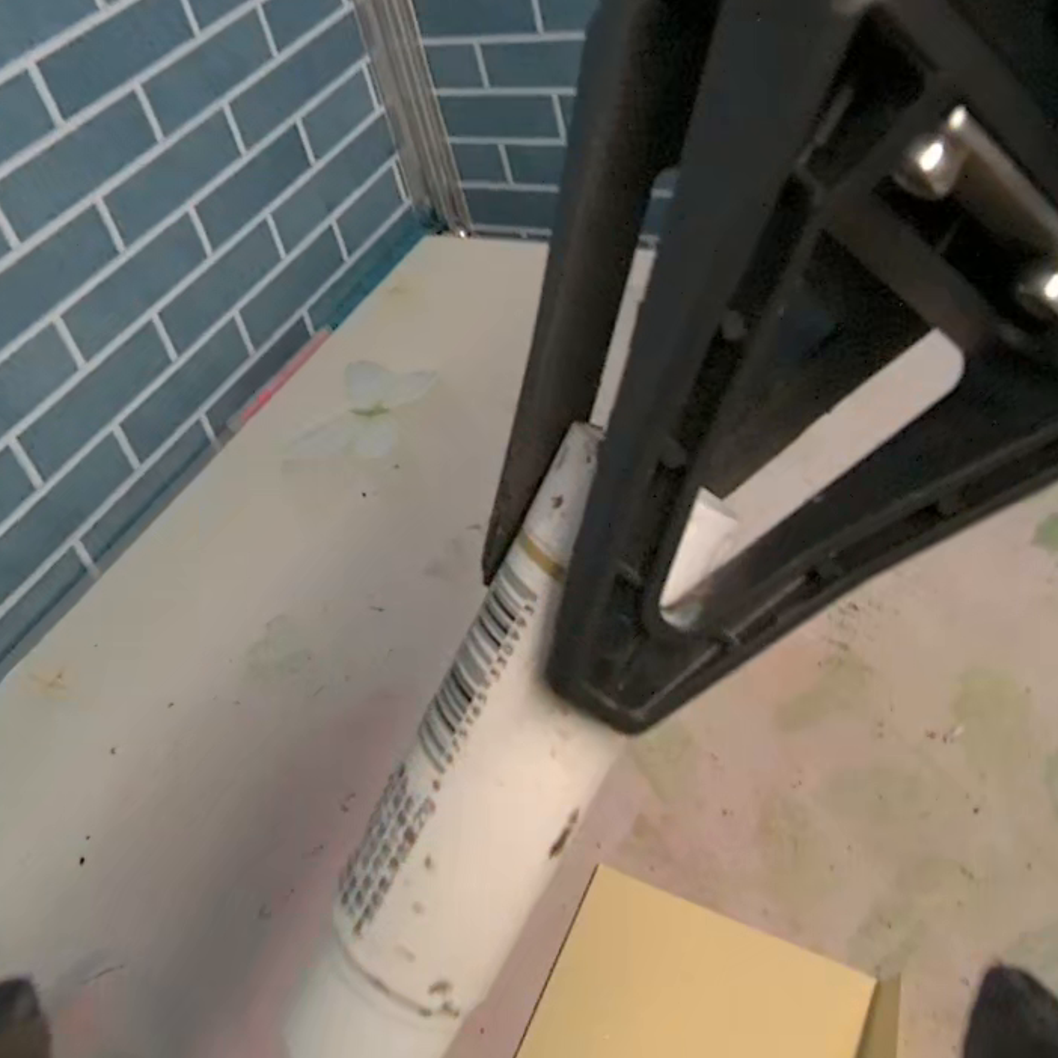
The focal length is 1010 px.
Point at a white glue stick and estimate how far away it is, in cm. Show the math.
Location: (511, 757)
Edge pixels: (410, 749), (574, 834)
Span in the image = sqrt((574 - 410)**2 + (834 - 749)**2) = 185 px
Actual span ~ 2.4 cm
Distance = focal length * actual span / span in the image = 1010 * 2.4 / 185 = 13.1 cm
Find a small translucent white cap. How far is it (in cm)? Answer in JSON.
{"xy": [360, 1040], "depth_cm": 13.4}
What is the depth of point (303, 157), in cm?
78.0
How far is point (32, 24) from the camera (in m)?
0.584
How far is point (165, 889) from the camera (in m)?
0.462
